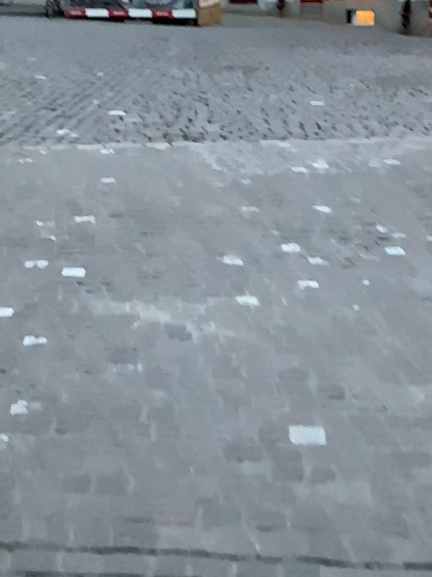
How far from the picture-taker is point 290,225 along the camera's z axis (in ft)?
16.4

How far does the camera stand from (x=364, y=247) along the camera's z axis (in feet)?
15.5

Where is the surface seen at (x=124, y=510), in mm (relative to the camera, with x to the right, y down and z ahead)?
(-224, 539, 2455)

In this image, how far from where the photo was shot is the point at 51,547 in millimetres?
2291

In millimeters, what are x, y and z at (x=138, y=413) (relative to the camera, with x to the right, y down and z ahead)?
(-232, 371, 2969)

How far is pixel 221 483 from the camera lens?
2.61m

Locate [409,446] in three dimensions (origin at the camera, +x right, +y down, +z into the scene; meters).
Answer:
(0.55, 0.44, 2.85)

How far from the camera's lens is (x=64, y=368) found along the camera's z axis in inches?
129

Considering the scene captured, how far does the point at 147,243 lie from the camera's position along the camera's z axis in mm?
4634

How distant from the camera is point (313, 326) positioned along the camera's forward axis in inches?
148

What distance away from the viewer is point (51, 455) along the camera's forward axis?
270 centimetres

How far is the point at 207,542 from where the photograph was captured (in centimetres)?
234
